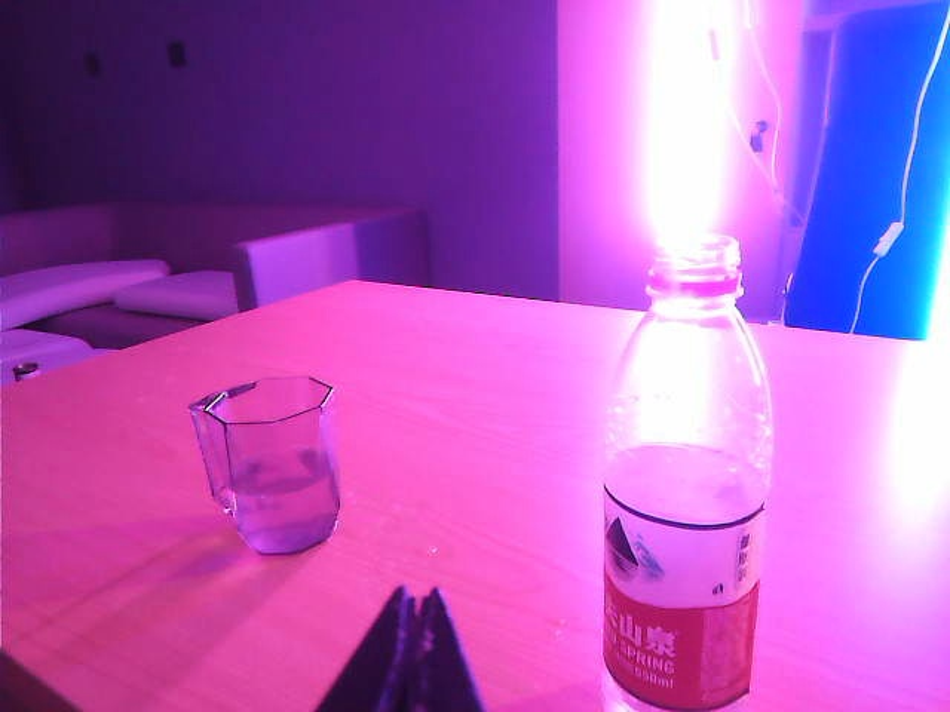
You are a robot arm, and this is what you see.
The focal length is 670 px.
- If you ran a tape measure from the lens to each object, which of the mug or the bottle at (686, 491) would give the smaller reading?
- The bottle
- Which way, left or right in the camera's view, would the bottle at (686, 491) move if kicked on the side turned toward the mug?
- Right
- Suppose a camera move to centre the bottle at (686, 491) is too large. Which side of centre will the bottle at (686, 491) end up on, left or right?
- Left
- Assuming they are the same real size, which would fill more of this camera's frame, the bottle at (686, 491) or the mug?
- The bottle
